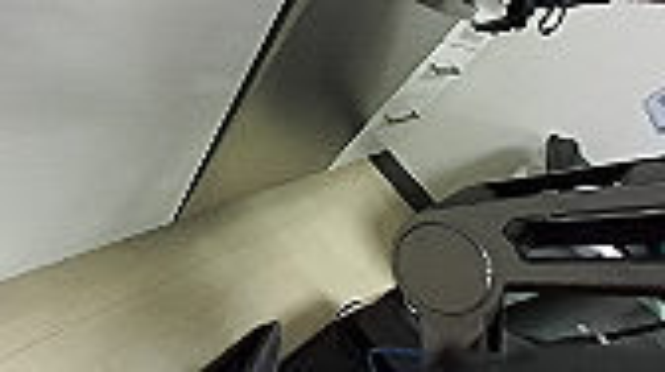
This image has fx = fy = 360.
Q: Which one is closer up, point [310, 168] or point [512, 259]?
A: Point [512, 259].
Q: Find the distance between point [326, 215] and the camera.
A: Around 137.0 centimeters.
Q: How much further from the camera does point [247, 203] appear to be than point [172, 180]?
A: Around 45.6 centimeters.
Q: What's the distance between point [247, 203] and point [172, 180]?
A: Around 46.4 centimeters.
